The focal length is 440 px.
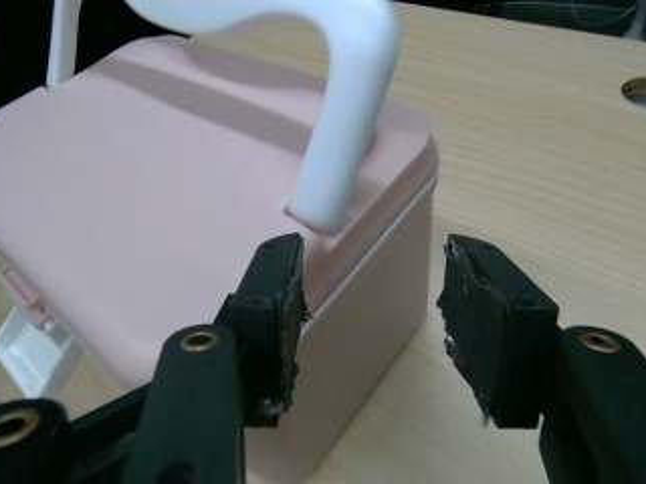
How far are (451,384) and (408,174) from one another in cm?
14.4

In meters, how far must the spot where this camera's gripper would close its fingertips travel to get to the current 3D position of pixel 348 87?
0.057

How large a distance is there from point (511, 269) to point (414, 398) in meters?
0.191

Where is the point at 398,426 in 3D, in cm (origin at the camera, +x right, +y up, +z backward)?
(4.3, -10.4, -24.6)

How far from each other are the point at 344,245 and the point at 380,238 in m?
0.023

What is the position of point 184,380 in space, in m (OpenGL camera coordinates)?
(-0.019, -0.019, -0.061)

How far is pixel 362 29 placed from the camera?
0.123m

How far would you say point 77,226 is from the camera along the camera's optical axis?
17.2 centimetres

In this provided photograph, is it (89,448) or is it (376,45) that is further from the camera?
(376,45)

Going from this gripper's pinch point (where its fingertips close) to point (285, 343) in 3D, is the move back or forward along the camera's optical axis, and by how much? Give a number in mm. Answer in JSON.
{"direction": "back", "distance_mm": 35}

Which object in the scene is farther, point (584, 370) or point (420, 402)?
point (420, 402)

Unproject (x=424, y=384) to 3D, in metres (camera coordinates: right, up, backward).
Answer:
(0.061, -0.084, -0.258)

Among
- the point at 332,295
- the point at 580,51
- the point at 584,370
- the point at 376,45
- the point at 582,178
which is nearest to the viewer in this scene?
the point at 584,370

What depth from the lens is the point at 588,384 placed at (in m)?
0.058

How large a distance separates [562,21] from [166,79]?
71.26 inches

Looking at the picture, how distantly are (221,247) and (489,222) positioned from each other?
0.766 feet

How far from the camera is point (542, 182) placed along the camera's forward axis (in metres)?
0.337

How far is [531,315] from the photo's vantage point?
2.77 inches

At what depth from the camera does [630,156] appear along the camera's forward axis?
337 mm

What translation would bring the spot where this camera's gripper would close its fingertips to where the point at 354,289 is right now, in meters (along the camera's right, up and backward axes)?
(0.000, -0.010, -0.060)

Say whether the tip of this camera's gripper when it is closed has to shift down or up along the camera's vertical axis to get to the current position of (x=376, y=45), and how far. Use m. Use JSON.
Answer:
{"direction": "up", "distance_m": 0.064}

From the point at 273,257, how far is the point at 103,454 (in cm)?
4.5

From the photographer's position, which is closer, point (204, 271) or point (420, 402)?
point (204, 271)

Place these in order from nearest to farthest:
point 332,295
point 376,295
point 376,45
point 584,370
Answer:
point 584,370 < point 376,45 < point 332,295 < point 376,295

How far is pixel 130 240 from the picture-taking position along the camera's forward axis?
0.163m

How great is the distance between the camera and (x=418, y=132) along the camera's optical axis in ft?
0.592

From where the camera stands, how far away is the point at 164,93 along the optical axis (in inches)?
8.67
